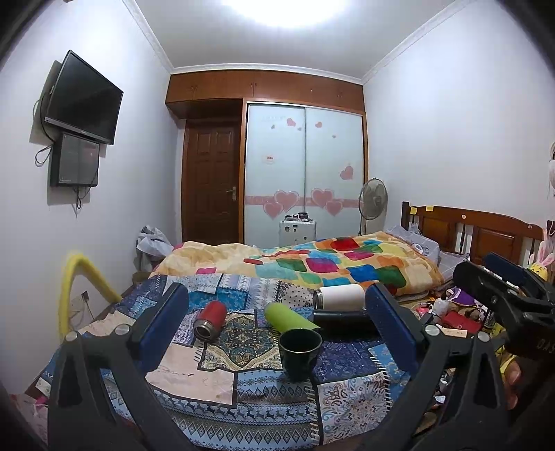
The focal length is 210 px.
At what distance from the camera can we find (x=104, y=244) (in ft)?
3.884

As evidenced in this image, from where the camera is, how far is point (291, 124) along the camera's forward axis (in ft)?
7.652

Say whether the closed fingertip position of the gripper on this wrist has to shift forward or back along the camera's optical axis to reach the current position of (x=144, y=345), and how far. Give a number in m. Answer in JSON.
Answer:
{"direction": "back", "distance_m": 0.069}

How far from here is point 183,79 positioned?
6.720 ft

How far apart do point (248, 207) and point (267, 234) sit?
373 millimetres

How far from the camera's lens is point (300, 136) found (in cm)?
235.9

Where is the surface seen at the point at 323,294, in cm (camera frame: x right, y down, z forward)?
(12.0, 18.7, 53.2)

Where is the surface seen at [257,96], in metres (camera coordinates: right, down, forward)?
(-0.249, -1.510, 2.206)

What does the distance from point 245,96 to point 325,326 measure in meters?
2.514

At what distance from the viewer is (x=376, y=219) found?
231.0cm

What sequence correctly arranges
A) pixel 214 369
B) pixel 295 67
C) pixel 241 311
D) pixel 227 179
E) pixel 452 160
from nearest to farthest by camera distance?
1. pixel 214 369
2. pixel 241 311
3. pixel 452 160
4. pixel 295 67
5. pixel 227 179

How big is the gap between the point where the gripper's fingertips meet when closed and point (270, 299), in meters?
0.688

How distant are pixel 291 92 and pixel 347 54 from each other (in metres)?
0.855

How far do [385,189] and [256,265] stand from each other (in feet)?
5.617

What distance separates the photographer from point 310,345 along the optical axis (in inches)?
13.07

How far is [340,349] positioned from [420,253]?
111.6cm

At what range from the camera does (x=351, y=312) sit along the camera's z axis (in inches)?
17.75

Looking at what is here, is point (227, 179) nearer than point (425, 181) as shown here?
No

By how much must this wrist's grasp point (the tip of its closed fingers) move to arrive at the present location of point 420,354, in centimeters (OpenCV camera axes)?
(5.6, 1.6, -7.4)

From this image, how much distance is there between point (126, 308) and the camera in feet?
1.974

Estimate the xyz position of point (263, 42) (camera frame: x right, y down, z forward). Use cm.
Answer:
(-15.1, -190.7, 163.6)

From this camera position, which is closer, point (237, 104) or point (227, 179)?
point (237, 104)

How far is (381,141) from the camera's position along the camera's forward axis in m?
2.125

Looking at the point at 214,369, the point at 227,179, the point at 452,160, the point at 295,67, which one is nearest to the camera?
the point at 214,369

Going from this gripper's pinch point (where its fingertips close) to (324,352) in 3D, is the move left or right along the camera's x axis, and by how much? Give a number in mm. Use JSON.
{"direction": "right", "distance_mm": 99}

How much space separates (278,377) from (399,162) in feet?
7.011

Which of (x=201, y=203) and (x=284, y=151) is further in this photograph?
(x=201, y=203)
